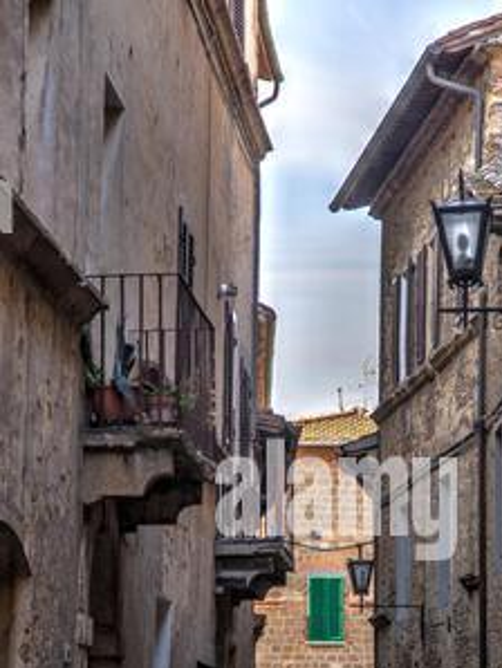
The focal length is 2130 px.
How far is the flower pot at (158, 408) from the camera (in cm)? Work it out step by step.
Edges: (143, 408), (178, 408)
Real size ~ 22.2 cm
Apparent size = 178 - 143 = 35 px
Depth = focal length * real size / apparent size = 2130 * 22.2 / 35 = 1351.0 cm
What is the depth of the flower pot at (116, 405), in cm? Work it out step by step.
Edges: (92, 408), (135, 408)
Real size ~ 26.6 cm
Apparent size = 135 - 92 = 43 px
Depth = focal length * real size / apparent size = 2130 * 26.6 / 43 = 1317.6 cm
